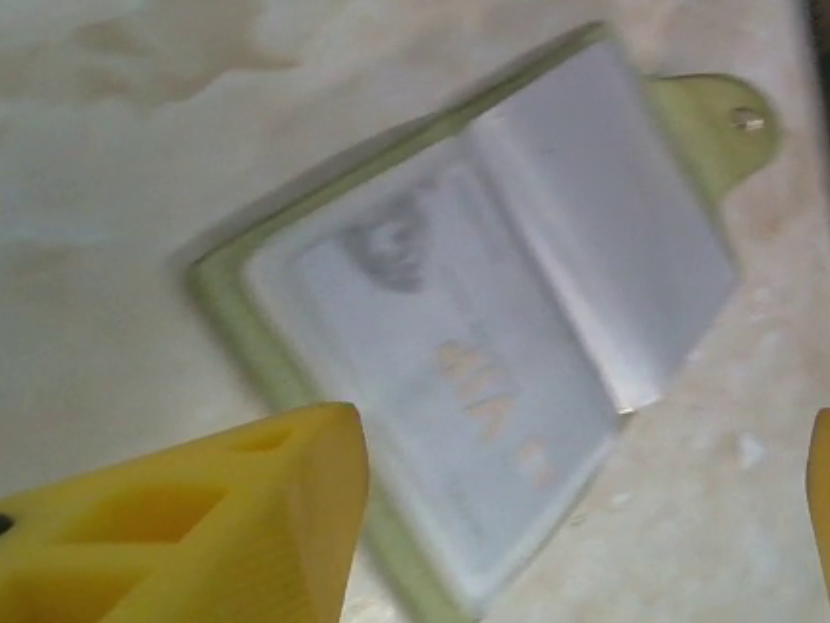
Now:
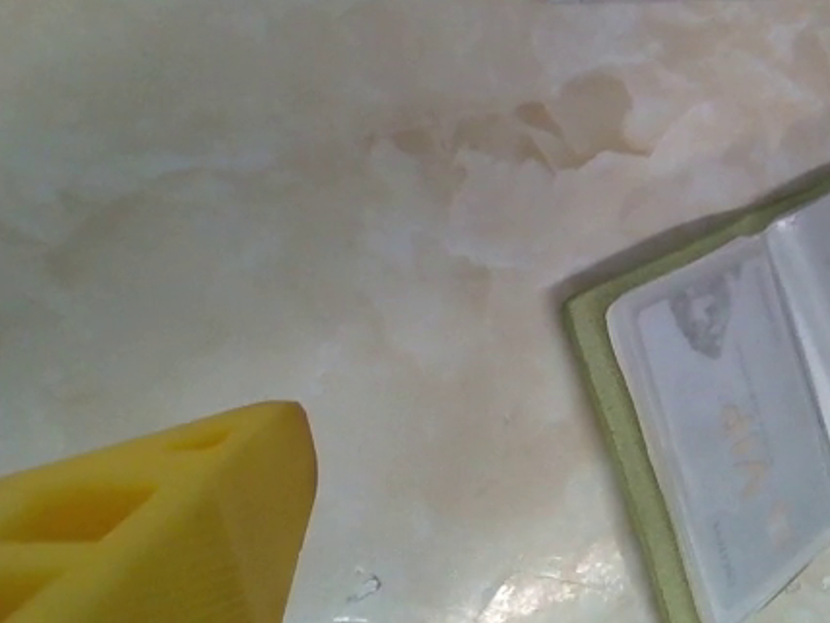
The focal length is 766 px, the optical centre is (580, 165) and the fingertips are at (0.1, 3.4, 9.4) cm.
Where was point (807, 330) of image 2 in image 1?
[540, 235]
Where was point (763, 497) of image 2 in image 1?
[509, 436]
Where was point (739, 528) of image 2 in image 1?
[484, 480]
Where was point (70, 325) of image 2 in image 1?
out of view
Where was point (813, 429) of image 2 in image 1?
[564, 344]
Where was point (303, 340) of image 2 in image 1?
out of view
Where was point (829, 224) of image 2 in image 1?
[543, 109]
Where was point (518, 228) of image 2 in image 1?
[108, 187]
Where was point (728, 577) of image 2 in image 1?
[477, 537]
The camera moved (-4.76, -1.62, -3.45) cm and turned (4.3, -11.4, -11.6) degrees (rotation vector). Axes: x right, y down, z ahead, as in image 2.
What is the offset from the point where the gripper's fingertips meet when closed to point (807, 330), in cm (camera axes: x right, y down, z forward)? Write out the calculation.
In image 1: (540, 235)
Lens distortion: small
With the camera's turn undone = (540, 235) rotated by (-4.3, 11.4, 11.6) degrees = (673, 300)
Disparity in x = 673 - 807 = -134 px
Pixels from centre = 673 - 580 = 93 px
Depth = (focal length * move right - pixels from centre * move ahead) / disparity = (766 * (-4.76) - 93 * (-3.45)) / (-134) = (-3646.16 - (-320.85)) / (-134) = -3325.31 / (-134) = 24.8 cm
Right of the camera = (x - centre x) * depth / focal length = (807 - 580) * 24.8 / 766 = 7.3 cm
Down from the camera = (y - centre y) * depth / focal length = (330 - 165) * 24.8 / 766 = 5.3 cm
From the fingertips = (right, down, depth) - fingertips = (7.3, 5.3, 24.8) - (0.1, 3.4, 9.4) = (7.2, 1.9, 15.4) cm
Between the fingers? no
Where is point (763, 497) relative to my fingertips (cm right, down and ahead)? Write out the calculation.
In image 1: (509, 436)
Lens distortion: small
With the camera's turn undone = (509, 436) rotated by (-4.3, 11.4, 11.6) degrees = (601, 496)
Disparity in x = 601 - 763 = -162 px
Pixels from centre = 601 - 580 = 21 px
Depth = (focal length * move right - pixels from centre * move ahead) / disparity = (766 * (-4.76) - 21 * (-3.45)) / (-162) = (-3646.16 - (-72.45)) / (-162) = -3573.71 / (-162) = 22.1 cm
Right of the camera = (x - centre x) * depth / focal length = (763 - 580) * 22.1 / 766 = 5.3 cm
Down from the camera = (y - centre y) * depth / focal length = (497 - 165) * 22.1 / 766 = 9.6 cm
From the fingertips = (right, down, depth) - fingertips = (5.3, 9.6, 22.1) - (0.1, 3.4, 9.4) = (5.2, 6.2, 12.7) cm
Between the fingers? no
